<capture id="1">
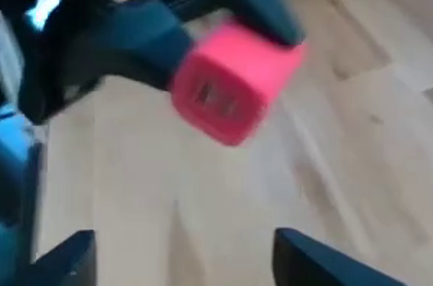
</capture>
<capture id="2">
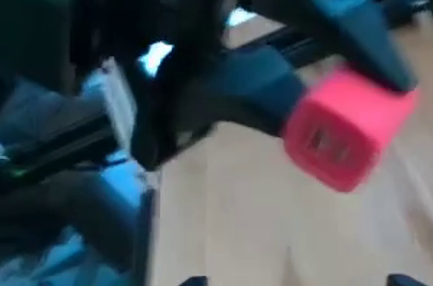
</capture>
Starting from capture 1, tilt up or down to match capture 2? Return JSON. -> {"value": "up"}
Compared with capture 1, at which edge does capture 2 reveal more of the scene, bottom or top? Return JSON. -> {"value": "top"}
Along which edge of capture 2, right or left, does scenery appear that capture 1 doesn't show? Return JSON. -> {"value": "left"}
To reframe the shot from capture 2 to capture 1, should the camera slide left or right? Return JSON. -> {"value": "right"}
